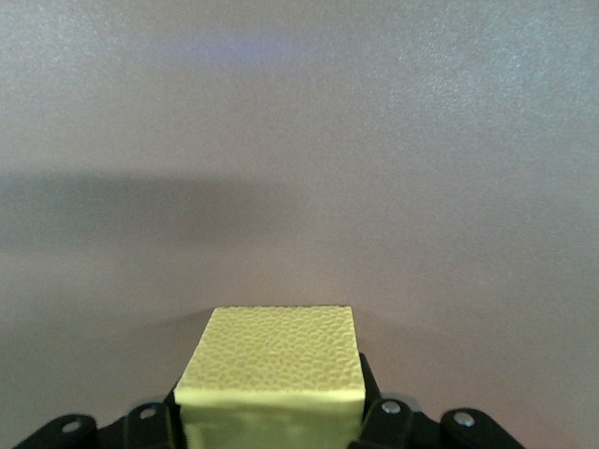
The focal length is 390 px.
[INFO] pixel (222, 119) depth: 155 millimetres
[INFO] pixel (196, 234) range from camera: 166 millimetres
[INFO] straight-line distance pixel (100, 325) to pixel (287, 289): 88 millimetres
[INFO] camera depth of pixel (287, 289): 171 millimetres
